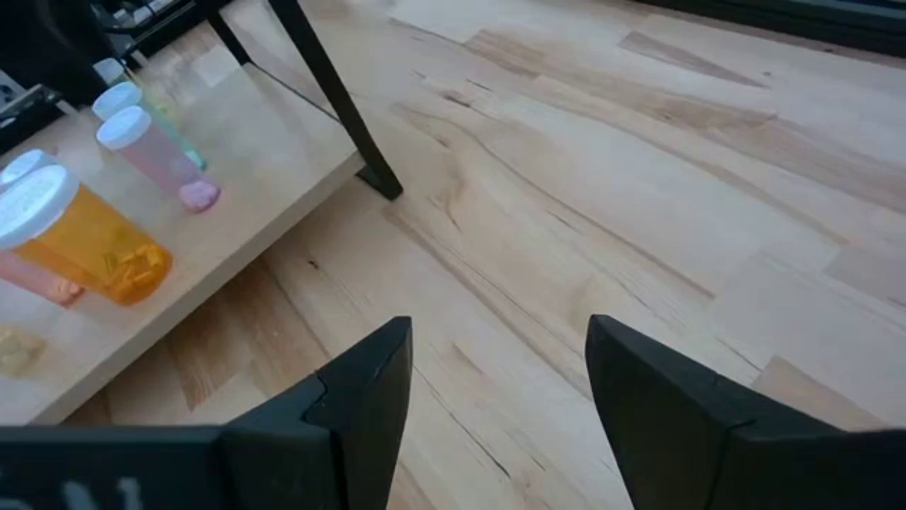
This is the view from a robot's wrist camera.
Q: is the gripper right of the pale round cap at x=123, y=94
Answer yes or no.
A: yes
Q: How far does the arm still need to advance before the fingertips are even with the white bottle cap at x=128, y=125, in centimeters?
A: 14.9 centimeters
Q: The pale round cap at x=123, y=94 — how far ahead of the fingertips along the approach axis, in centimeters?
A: 17.9 centimeters
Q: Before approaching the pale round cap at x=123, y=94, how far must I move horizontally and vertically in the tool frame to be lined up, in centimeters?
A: left 19.9 centimeters, up 5.1 centimeters
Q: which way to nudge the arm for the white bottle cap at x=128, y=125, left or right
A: left
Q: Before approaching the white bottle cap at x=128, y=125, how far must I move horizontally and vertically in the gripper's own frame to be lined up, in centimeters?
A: left 18.0 centimeters, up 3.6 centimeters
